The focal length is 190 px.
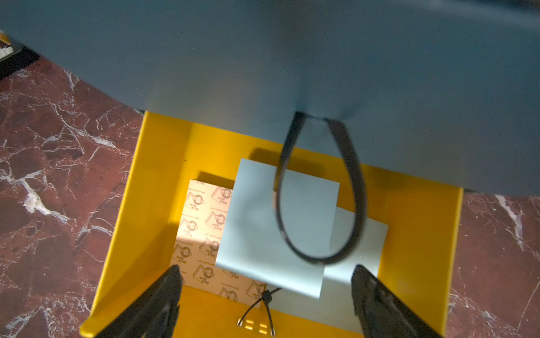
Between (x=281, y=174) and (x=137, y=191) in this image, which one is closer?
(x=281, y=174)

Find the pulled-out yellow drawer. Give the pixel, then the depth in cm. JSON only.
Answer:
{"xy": [152, 189], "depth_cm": 13.0}

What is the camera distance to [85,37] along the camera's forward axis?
4.9 centimetres

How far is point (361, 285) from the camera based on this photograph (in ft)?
0.285

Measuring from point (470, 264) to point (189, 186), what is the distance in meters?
0.328

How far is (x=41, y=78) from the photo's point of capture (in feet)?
0.896

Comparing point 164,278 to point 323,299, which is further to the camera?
point 323,299

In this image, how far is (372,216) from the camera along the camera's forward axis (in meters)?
0.156

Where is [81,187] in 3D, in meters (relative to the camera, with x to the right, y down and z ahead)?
(-0.242, 0.026, 0.250)

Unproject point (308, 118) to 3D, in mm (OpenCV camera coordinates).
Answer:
(14, -14, 60)

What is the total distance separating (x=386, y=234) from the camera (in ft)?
0.490

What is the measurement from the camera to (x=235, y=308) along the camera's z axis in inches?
5.49

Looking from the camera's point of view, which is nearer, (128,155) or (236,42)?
(236,42)

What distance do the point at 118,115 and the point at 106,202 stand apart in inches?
4.36

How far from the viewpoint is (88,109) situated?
0.869 ft

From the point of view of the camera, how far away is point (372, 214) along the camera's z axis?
0.513ft

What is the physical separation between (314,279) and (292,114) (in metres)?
0.114

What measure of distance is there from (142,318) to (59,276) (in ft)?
0.926
